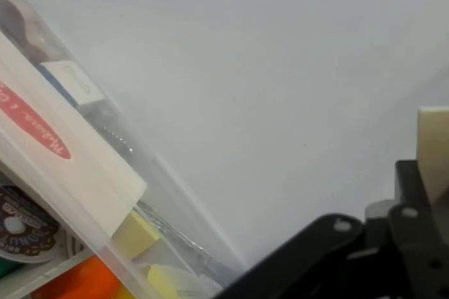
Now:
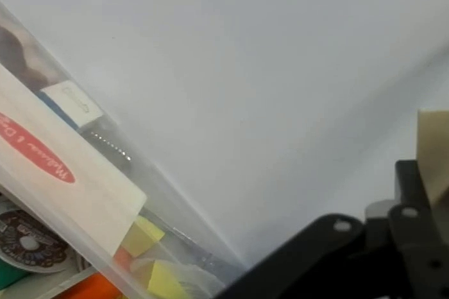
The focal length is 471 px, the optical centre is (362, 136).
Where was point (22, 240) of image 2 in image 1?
[7, 221]
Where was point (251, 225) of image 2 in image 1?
[257, 225]
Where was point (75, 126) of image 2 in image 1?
[74, 104]
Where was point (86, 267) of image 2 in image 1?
[78, 252]
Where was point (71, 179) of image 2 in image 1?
[67, 155]
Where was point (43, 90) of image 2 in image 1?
[43, 64]
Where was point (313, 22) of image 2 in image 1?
[332, 1]
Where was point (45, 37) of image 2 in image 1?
[49, 14]
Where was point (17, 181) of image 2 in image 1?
[8, 141]
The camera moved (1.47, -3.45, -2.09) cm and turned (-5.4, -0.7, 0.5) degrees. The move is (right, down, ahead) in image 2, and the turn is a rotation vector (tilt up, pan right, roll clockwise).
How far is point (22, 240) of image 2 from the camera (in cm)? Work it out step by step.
Same point in image 1: (7, 221)
Lens distortion: small
With the camera's turn undone = (7, 221) rotated by (5.4, 0.7, -0.5) degrees = (21, 178)
Shift in y = 178 - 240 = -62 px
Pixels from centre = 178 - 136 = 42 px
Depth = (focal length × move down - pixels from centre × move ahead) / shift = (471 × (-3.45) - 42 × (-2.09)) / (-62) = (-1624.95 - (-87.78)) / (-62) = -1537.17 / (-62) = 24.8 cm
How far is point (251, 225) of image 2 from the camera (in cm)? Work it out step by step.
Same point in image 1: (257, 225)
Lens distortion: small
With the camera's turn undone = (257, 225) rotated by (5.4, 0.7, -0.5) degrees = (265, 180)
Shift in y = 180 - 225 = -45 px
Pixels from centre = 180 - 136 = 44 px
Depth = (focal length × move down - pixels from centre × move ahead) / shift = (471 × (-3.45) - 44 × (-2.09)) / (-45) = (-1624.95 - (-91.96)) / (-45) = -1532.99 / (-45) = 34.1 cm
